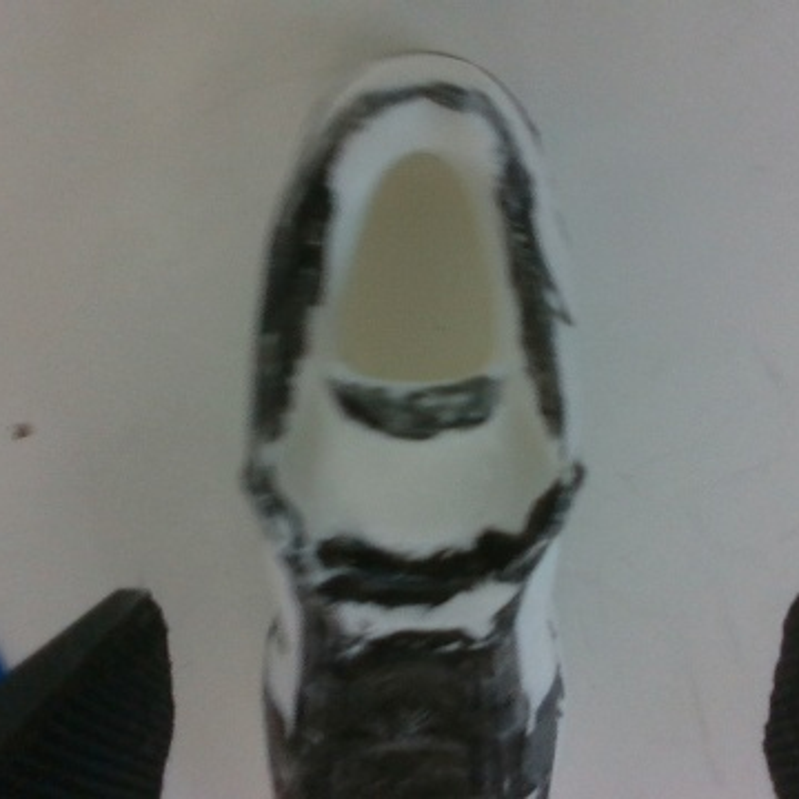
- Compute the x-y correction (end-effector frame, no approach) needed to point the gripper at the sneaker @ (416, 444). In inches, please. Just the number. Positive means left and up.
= (0.3, 0.6)
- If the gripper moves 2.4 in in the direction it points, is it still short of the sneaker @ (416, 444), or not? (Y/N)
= N
